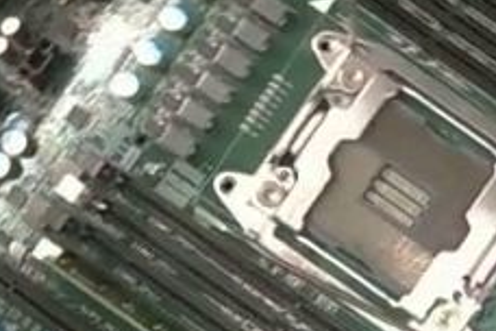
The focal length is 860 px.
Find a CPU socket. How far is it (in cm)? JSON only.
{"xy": [394, 197], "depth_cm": 28.0}
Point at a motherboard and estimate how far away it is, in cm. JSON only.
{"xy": [275, 197], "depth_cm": 27.7}
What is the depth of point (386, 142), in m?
0.28
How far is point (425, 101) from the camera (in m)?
0.28
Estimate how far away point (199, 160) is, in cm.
28.3
